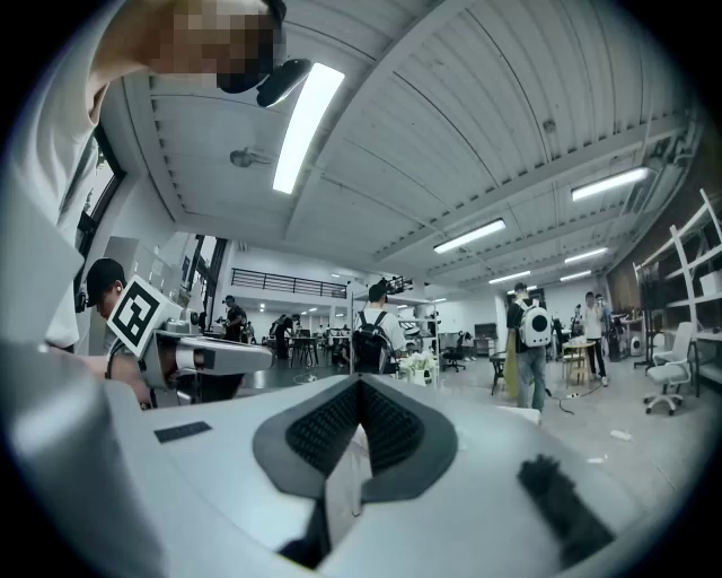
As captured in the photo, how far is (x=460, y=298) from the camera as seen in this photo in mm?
4331

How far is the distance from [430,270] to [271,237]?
3.510 meters

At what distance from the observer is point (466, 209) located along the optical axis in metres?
2.022

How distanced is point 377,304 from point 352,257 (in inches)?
77.65

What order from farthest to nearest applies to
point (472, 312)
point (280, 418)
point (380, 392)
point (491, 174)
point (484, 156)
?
point (472, 312)
point (491, 174)
point (484, 156)
point (380, 392)
point (280, 418)

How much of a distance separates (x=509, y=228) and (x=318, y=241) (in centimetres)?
344.6

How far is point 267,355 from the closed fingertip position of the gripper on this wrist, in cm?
11.4

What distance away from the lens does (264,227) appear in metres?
2.483

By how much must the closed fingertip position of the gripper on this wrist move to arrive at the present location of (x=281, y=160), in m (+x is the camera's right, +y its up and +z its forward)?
(-0.706, 1.172, 1.062)

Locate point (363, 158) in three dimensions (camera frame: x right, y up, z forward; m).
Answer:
(-0.005, 1.356, 1.487)

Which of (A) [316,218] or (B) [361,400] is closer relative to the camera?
(B) [361,400]

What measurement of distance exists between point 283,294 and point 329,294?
1056 millimetres

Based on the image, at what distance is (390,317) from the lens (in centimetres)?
142.1

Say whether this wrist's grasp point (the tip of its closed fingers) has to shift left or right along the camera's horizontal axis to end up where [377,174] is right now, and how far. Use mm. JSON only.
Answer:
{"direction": "right", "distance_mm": 153}

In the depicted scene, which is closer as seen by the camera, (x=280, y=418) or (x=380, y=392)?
(x=280, y=418)

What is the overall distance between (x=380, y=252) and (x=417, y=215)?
118.0 cm

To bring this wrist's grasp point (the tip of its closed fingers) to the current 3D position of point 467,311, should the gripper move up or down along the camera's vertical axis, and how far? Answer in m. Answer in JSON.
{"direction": "down", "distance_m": 0.497}

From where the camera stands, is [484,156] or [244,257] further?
[244,257]

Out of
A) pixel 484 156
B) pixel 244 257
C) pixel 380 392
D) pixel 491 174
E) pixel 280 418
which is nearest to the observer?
pixel 280 418

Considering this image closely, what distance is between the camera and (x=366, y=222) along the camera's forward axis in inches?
100.48

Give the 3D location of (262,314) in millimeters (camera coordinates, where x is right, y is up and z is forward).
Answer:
(-2462, -569, 3726)

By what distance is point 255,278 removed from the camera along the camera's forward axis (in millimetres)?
3414

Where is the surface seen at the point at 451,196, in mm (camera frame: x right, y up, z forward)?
(1166, 1252, 1954)

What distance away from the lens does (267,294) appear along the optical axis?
3480mm

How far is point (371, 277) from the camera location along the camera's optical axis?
165.06 inches

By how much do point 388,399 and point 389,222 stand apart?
273.5 cm

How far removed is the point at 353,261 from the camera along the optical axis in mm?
3333
